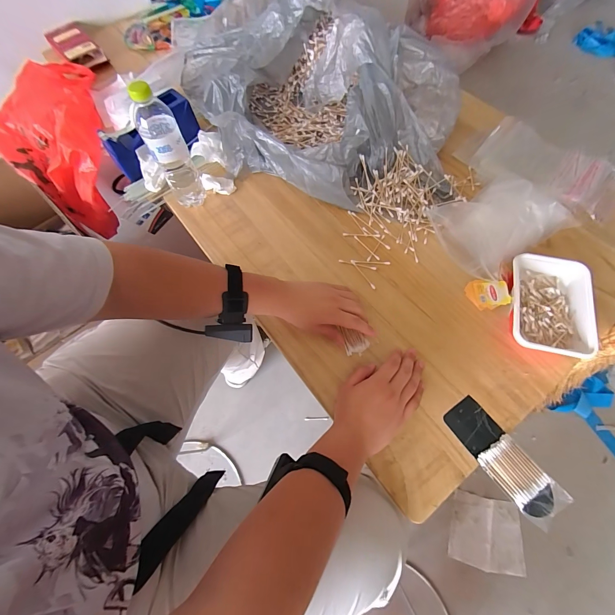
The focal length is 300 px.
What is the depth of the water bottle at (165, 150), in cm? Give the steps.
Edges: (132, 81), (201, 204)
Real size ≈ 26.4 cm
Apparent size = √((201 - 132)² + (204 - 81)²) = 141 px
Depth = focal length × real size / apparent size = 300 × 26.4 / 141 = 56.2 cm
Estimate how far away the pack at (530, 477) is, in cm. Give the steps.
Edges: (488, 448), (556, 514)
Real size ≈ 12.9 cm
Apparent size = √((556 - 488)² + (514 - 448)²) = 95 px
Depth = focal length × real size / apparent size = 300 × 12.9 / 95 = 40.7 cm
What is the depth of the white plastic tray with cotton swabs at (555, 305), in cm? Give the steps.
Edges: (556, 258), (556, 354)
Real size ≈ 15.7 cm
Apparent size = 354 - 258 = 96 px
Depth = focal length × real size / apparent size = 300 × 15.7 / 96 = 49.1 cm
